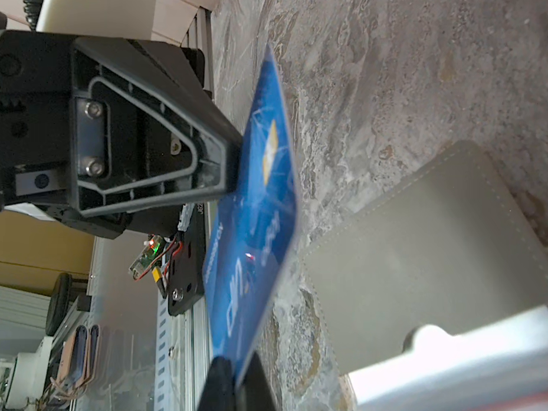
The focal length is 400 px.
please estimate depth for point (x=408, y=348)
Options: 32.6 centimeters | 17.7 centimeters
17.7 centimeters
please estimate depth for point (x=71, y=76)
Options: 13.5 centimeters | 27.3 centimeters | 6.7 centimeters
13.5 centimeters
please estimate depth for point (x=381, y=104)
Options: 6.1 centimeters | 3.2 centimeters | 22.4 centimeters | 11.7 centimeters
22.4 centimeters
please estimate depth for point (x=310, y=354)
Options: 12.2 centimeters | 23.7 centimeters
23.7 centimeters
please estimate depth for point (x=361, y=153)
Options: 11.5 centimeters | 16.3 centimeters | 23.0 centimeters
23.0 centimeters
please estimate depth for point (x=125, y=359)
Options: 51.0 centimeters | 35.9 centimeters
51.0 centimeters
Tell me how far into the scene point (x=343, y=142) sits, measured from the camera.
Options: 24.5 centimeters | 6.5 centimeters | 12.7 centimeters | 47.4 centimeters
24.5 centimeters
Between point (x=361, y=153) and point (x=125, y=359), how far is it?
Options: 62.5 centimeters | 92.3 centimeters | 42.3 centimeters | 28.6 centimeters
42.3 centimeters
